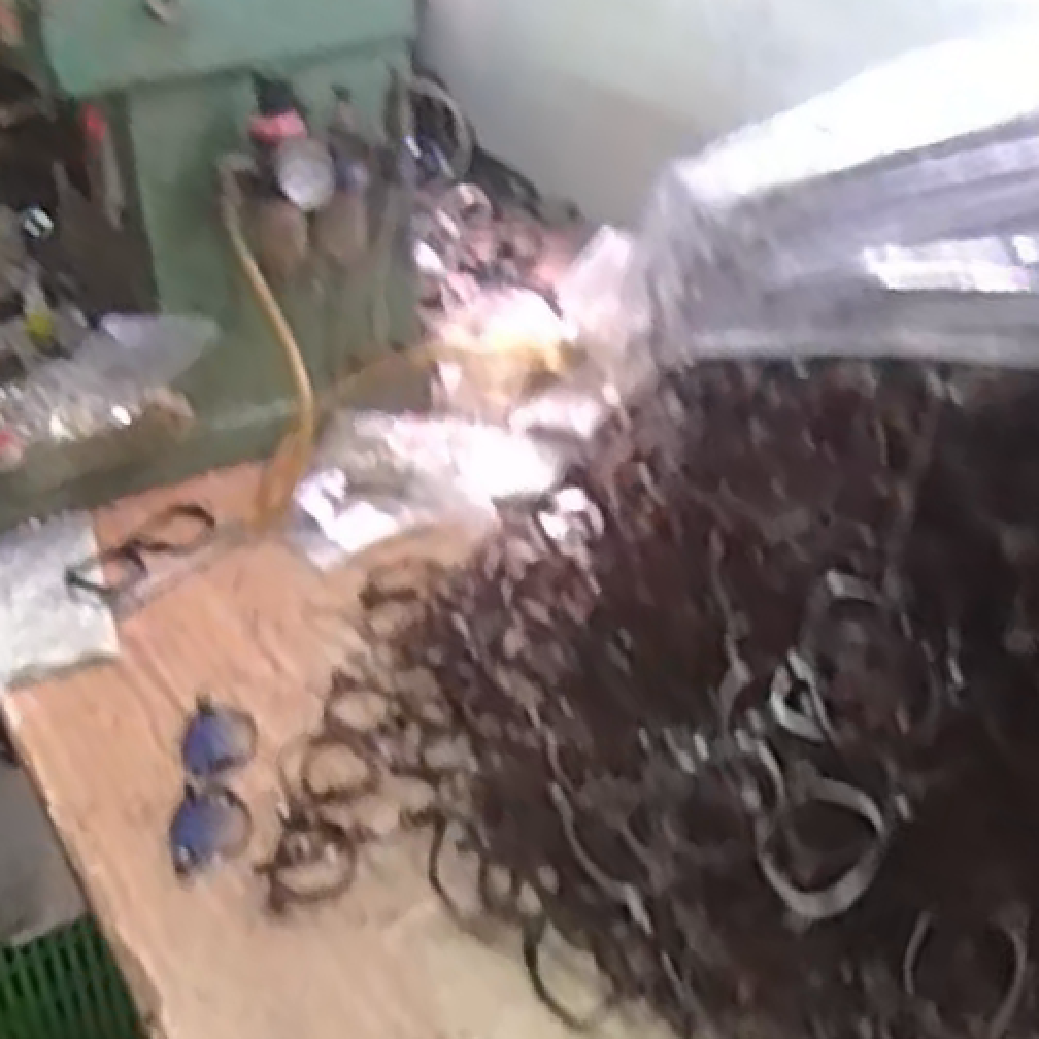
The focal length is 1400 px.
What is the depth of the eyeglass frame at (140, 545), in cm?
124.2
